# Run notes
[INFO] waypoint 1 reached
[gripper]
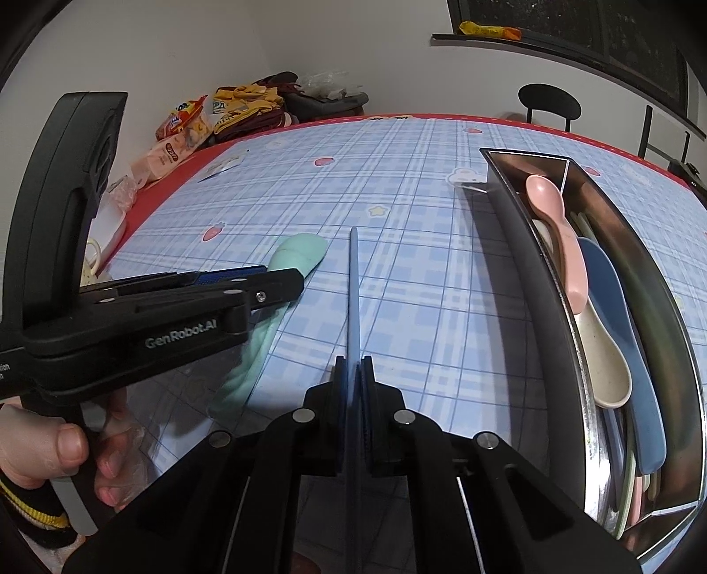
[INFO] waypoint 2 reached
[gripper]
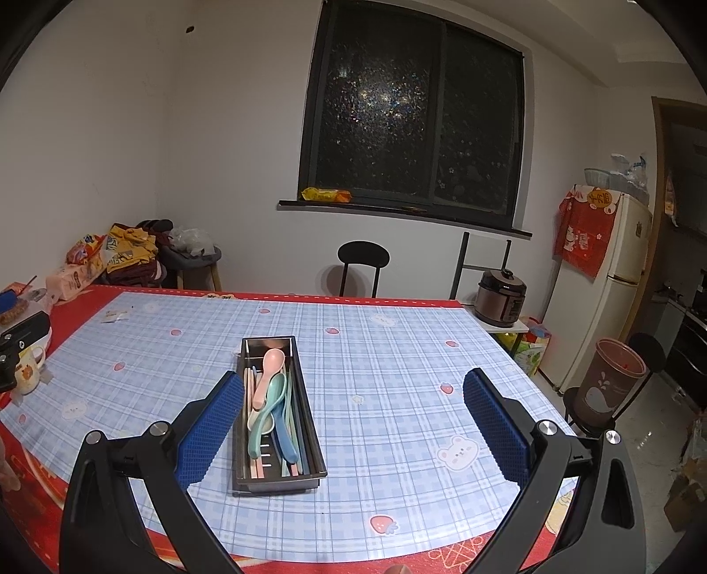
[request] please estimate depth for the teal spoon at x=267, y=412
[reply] That's 13.0 in.
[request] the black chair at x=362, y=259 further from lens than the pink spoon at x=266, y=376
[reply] Yes
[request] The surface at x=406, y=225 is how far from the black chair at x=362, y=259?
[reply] About 14.2 in, straight-line.
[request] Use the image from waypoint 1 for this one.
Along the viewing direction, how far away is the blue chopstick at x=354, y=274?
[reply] Maybe 6.9 in.
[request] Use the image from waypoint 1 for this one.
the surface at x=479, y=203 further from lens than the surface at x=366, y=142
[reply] No
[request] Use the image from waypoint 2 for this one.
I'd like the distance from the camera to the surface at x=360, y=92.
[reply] 47.7 in.
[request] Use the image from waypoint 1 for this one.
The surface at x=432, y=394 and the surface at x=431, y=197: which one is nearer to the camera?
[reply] That's the surface at x=432, y=394.
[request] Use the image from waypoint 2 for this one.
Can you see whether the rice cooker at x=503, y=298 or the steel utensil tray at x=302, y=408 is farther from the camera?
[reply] The more distant is the rice cooker.
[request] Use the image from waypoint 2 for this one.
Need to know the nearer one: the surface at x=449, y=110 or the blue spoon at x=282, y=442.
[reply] Pretty sure it's the blue spoon at x=282, y=442.
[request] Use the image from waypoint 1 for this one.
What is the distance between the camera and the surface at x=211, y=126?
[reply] Around 25.1 in.
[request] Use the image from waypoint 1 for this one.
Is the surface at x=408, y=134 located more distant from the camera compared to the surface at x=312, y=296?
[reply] Yes
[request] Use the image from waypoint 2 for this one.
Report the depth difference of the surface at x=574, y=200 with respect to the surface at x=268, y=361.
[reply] 33.3 in behind.
